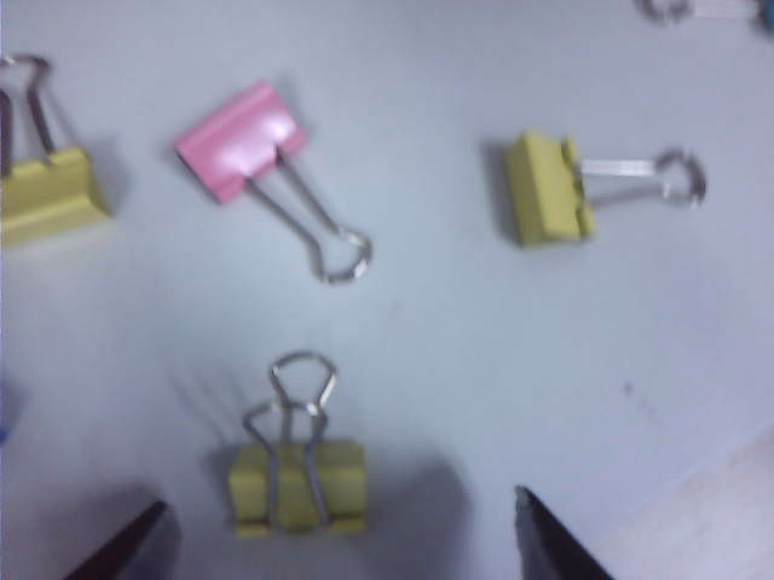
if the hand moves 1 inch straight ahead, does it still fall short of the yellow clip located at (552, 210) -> yes
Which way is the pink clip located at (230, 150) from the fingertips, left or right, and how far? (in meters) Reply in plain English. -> The arm's lateral step to align the jaws with the pink clip located at (230, 150) is 0.027 meters to the left.
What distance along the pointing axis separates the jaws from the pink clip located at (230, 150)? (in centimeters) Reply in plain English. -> The forward distance from the fingertips along the gripper's axis to the pink clip located at (230, 150) is 5.3 centimeters.
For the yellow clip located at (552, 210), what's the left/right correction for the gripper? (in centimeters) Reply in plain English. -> The off-center distance of the yellow clip located at (552, 210) from the gripper centerline is 4.3 centimeters to the right.
